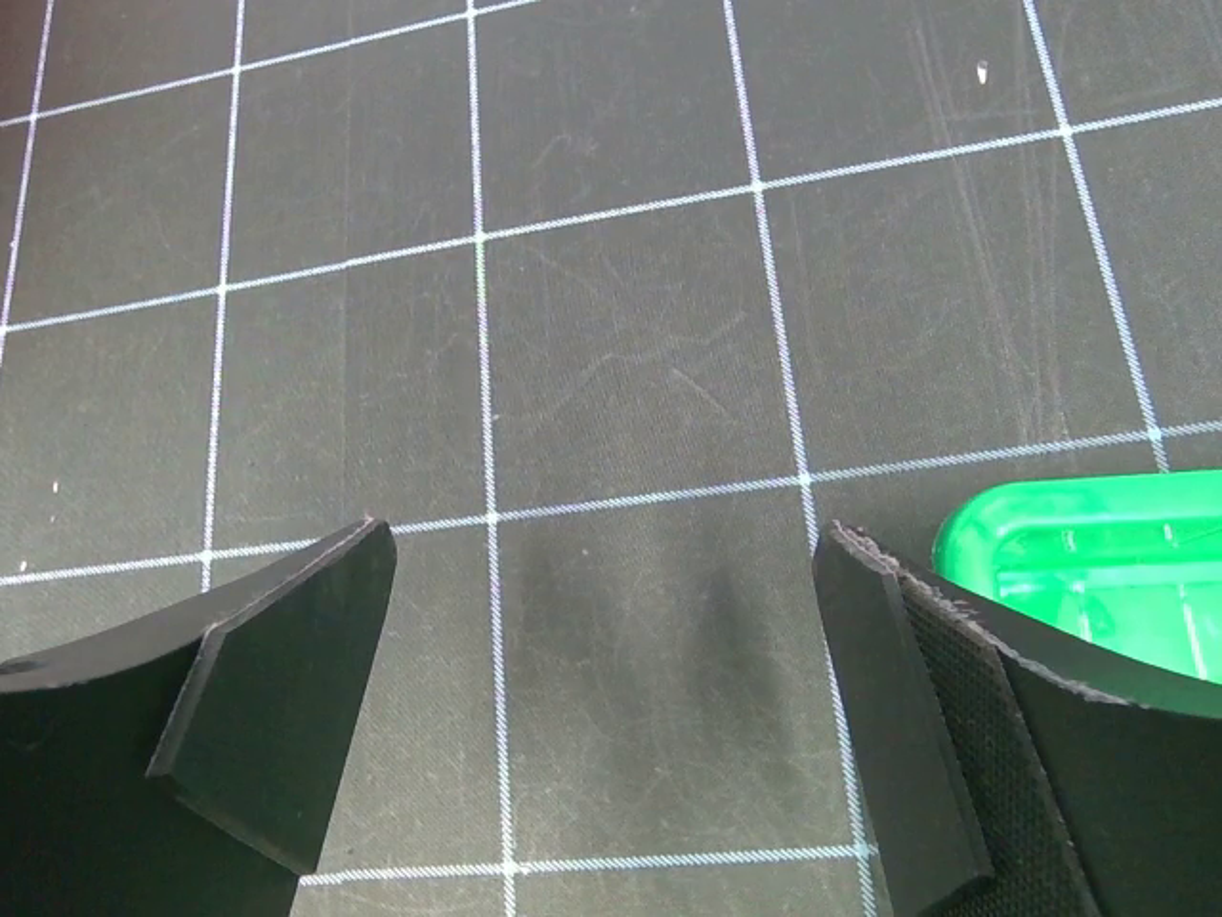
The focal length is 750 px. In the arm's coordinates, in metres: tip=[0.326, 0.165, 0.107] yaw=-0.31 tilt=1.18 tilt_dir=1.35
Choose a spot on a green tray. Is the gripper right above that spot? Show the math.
Green tray: pixel (1104, 558)
Spot straight below the gripper: (667, 599)
Gap right in the image ≈ 0.124 m
Gap up in the image ≈ 0.007 m
Image right, in the arm's axes = (cos(yaw), sin(yaw)) = (cos(-0.31), sin(-0.31)) = (0.952, -0.305)
Image up, in the arm's axes = (-sin(yaw), cos(yaw)) = (0.305, 0.952)
Move = gap right × image right + gap up × image up = 0.124 × (0.952, -0.305) + 0.007 × (0.305, 0.952) = (0.120, -0.031) m
Target = tip + move = (0.326, 0.165) + (0.120, -0.031) = (0.446, 0.134) m
Length of the move = √(0.120² + (-0.031)²) = 0.124 m
Lined up (within 0.02 m)? 0.124 ≥ 0.02, so no
